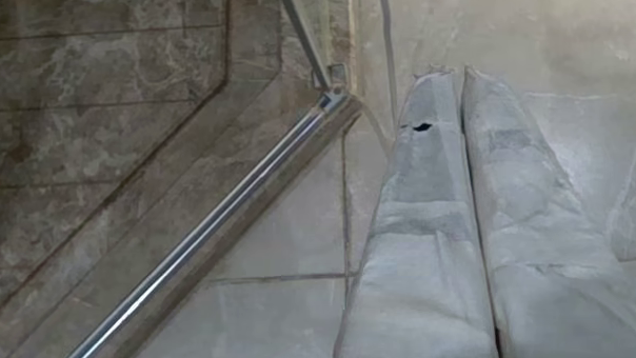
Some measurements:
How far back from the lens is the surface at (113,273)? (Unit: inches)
25.9
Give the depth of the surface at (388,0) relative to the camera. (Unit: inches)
27.5
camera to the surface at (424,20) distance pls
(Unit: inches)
27.2
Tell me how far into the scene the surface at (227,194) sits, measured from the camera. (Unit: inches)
25.7
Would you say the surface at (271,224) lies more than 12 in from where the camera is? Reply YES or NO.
YES.
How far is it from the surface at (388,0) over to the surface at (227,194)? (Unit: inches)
10.1
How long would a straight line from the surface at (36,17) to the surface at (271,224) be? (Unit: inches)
12.9
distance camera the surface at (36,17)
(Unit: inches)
28.8
